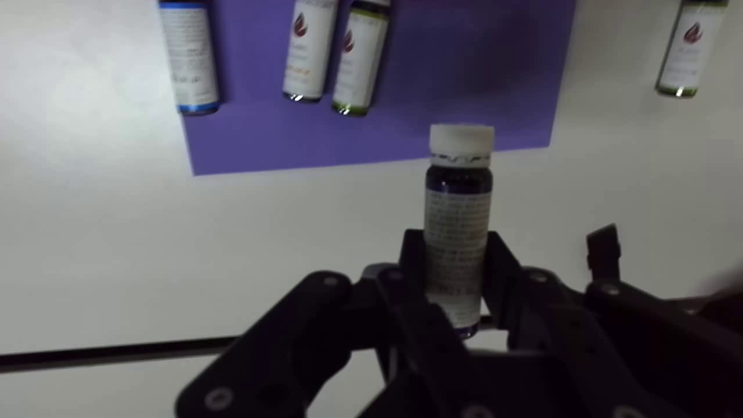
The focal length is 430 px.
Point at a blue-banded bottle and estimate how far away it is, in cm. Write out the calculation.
Location: (190, 58)
Edge pixels: (169, 59), (213, 51)
Apparent size = sqrt((213 - 169)^2 + (59 - 51)^2) = 45 px
True size ≈ 2.4 cm
Distance = focal length * true size / apparent size = 430 * 2.4 / 45 = 22.9 cm
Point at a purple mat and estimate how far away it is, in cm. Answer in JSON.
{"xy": [255, 139], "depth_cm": 28.8}
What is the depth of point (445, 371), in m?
0.080
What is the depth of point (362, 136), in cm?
30.0
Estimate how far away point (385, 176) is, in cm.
31.8
